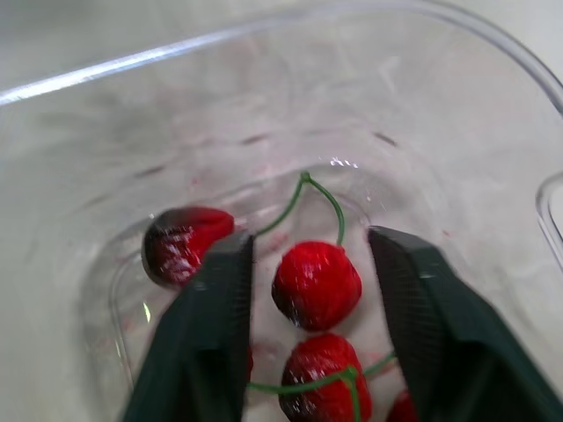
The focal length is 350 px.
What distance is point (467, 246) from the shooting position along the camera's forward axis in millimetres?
134

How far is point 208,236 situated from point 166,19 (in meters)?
0.10

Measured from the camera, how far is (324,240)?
13.9cm

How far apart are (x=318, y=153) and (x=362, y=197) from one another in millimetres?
26

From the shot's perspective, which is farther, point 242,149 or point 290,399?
point 242,149

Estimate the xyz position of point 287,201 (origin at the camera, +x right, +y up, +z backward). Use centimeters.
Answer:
(0.2, 0.4, -14.2)

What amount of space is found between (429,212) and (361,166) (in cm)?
3.3

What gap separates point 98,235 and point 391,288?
0.371 ft

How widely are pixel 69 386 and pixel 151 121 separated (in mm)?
108

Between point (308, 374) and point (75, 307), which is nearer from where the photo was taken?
point (308, 374)

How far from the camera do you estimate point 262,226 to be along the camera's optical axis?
14.1cm

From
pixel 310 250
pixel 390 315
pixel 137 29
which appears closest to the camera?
pixel 390 315

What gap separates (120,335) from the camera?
0.429 ft

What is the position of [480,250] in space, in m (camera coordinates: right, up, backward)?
(0.078, -0.016, -0.133)

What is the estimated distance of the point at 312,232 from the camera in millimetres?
140

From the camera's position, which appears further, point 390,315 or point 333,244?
point 333,244

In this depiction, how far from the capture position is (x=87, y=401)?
12.7cm

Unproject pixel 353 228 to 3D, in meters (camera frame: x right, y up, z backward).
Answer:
(0.029, -0.007, -0.140)

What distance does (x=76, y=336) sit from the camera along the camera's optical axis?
0.13 metres

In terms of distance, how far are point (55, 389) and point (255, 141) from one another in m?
0.12

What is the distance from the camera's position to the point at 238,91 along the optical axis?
0.15 meters

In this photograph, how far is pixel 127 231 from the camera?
137mm

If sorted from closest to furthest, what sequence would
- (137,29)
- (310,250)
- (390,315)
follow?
1. (390,315)
2. (310,250)
3. (137,29)
